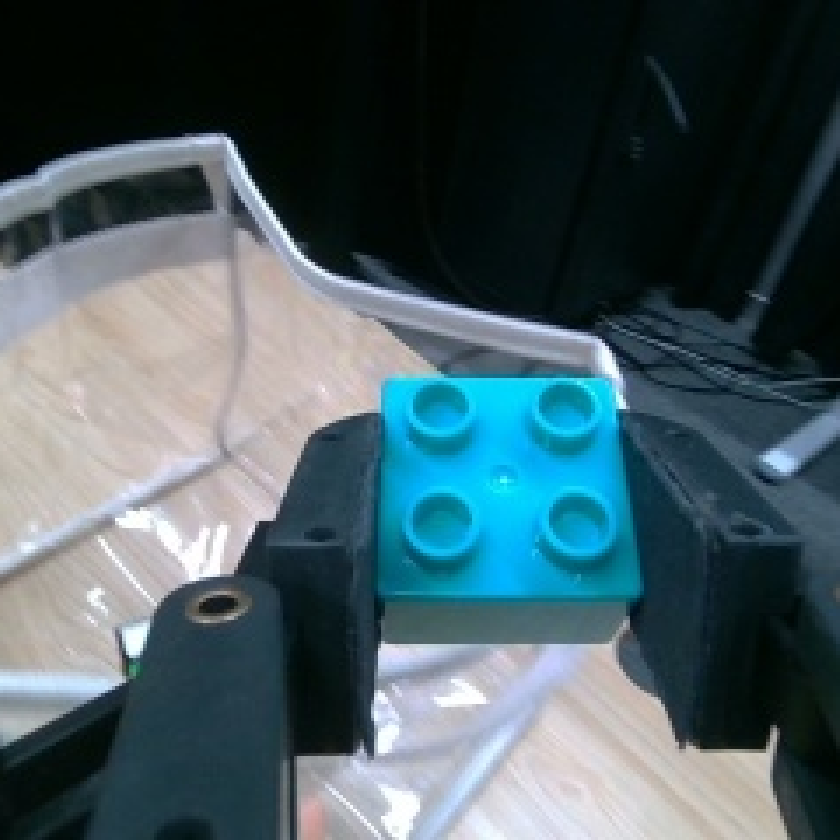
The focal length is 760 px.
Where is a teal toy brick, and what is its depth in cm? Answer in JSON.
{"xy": [505, 547], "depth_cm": 9.2}
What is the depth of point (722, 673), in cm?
7.2
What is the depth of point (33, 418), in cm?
47.2
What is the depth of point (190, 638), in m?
0.061
